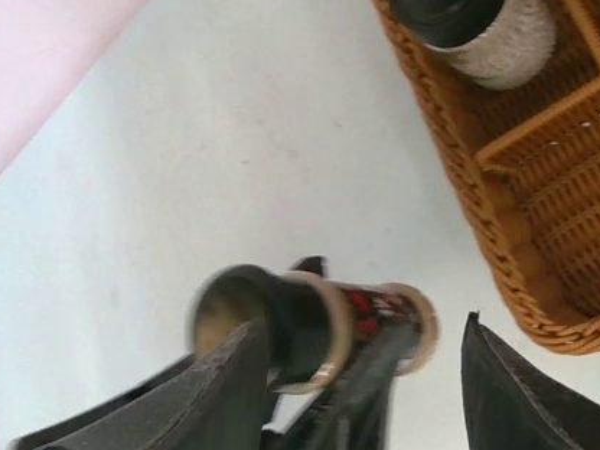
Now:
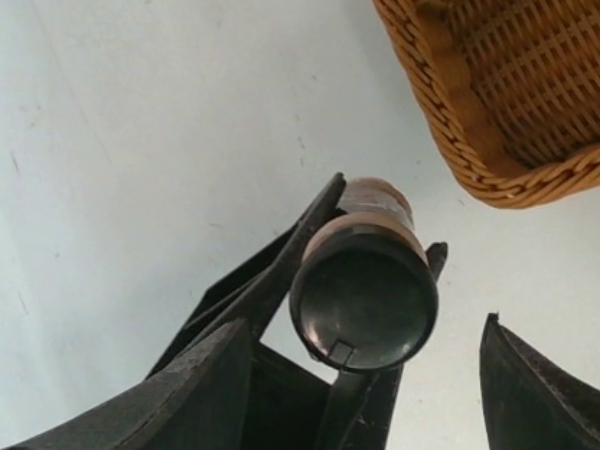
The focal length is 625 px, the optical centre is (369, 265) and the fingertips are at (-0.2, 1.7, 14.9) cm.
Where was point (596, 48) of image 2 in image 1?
out of view
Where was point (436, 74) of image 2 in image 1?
[499, 230]
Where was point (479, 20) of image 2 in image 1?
[538, 184]
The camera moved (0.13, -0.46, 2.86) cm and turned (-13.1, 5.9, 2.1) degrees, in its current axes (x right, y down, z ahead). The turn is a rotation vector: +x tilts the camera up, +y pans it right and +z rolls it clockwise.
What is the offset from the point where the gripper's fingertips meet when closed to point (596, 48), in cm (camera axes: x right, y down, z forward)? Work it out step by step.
In image 1: out of view, so can't triangulate
Depth by eye ≈ 32.4 cm
Right of the camera ≈ 11.8 cm
Down from the camera ≈ -11.4 cm
Offset = (right, down, depth) - fingertips = (11.8, -11.4, 32.4) - (-0.2, 1.7, 14.9) = (12.0, -13.1, 17.5) cm
If I closed now, would that point be between the fingertips? no
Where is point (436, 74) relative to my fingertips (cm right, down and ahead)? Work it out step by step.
In image 1: (499, 230)
Lens distortion: small
Without the rotation = (499, 230) rotated by (13.1, -5.9, -2.1) degrees = (433, 80)
Shift in y = 80 - 74 = 6 px, too small to triangulate
Depth by eye ≈ 31.5 cm
Right of the camera = (x - centre x) * depth / focal length = (436 - 369) * 31.5 / 625 = 3.4 cm
Down from the camera = (y - centre y) * depth / focal length = (74 - 265) * 31.5 / 625 = -9.6 cm
Offset = (right, down, depth) - fingertips = (3.4, -9.6, 31.5) - (-0.2, 1.7, 14.9) = (3.6, -11.3, 16.6) cm
If I closed now, would that point be between the fingertips? no
